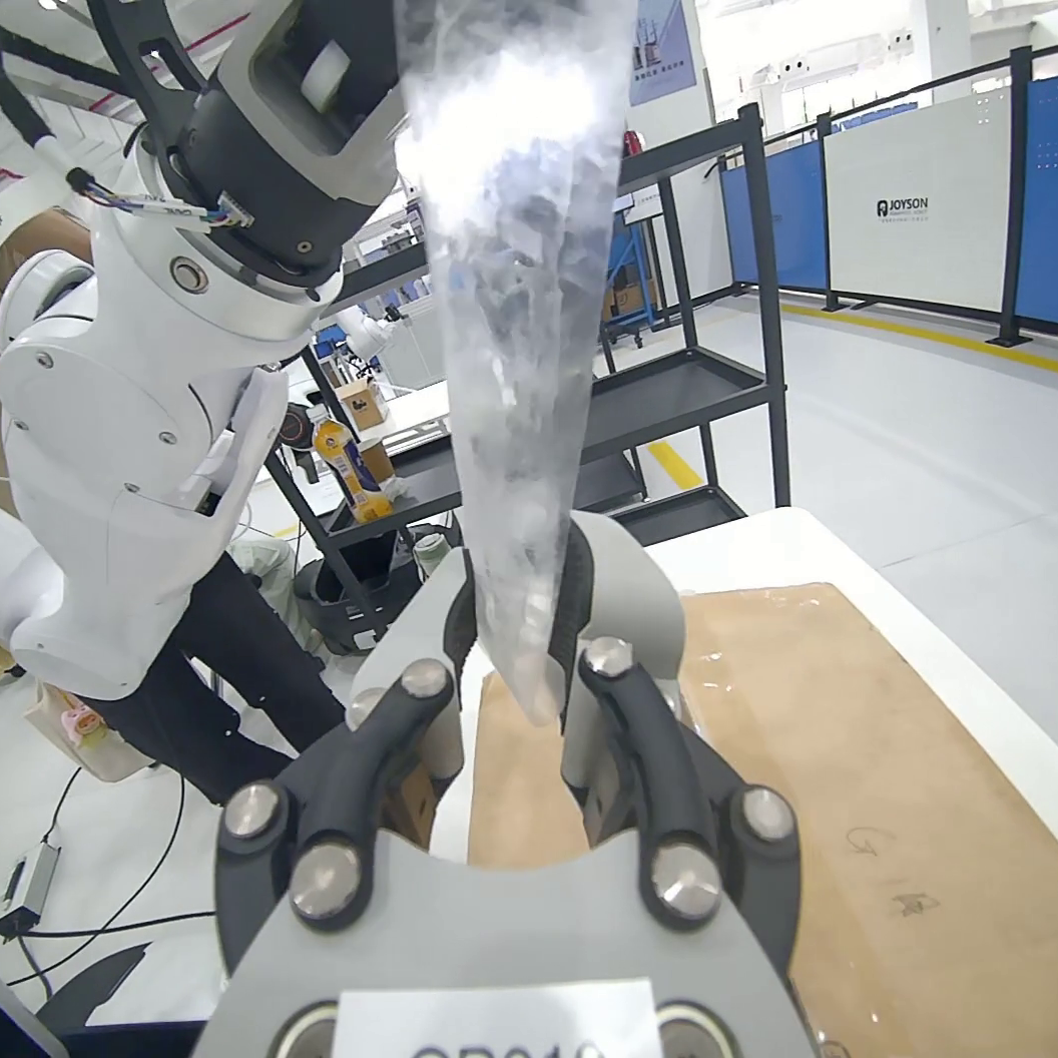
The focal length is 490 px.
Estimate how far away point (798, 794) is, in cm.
19.8
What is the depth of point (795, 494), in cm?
160.4
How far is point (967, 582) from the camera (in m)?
1.123
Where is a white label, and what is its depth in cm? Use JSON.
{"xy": [590, 1019], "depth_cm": 5.5}
